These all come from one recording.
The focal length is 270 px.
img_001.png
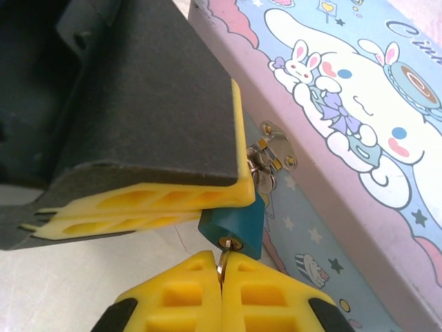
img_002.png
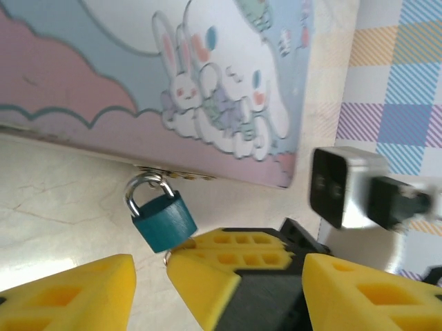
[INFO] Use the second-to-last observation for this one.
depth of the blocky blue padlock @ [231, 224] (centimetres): 9
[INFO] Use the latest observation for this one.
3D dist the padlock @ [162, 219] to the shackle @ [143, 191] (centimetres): 7
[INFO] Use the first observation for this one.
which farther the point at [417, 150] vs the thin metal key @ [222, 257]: point at [417, 150]
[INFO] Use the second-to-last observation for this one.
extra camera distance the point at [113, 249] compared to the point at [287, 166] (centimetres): 3
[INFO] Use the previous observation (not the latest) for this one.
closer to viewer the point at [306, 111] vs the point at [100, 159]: point at [100, 159]
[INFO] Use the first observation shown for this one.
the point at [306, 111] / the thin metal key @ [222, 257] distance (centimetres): 6
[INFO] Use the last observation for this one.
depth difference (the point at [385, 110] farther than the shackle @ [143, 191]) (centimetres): 42
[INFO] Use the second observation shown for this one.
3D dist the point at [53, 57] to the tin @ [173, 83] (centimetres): 4
